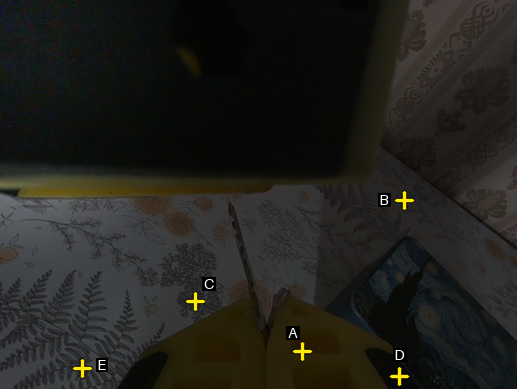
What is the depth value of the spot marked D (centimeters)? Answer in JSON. {"answer_cm": 5.5}
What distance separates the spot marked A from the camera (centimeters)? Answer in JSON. {"answer_cm": 7.0}
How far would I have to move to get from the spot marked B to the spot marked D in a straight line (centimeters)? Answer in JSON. {"answer_cm": 49.0}
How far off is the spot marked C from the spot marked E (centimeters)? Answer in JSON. {"answer_cm": 9.8}
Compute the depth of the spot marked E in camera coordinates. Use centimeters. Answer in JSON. {"answer_cm": 23.1}
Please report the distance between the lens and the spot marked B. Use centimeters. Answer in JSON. {"answer_cm": 49.9}
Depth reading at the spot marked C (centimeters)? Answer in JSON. {"answer_cm": 29.0}
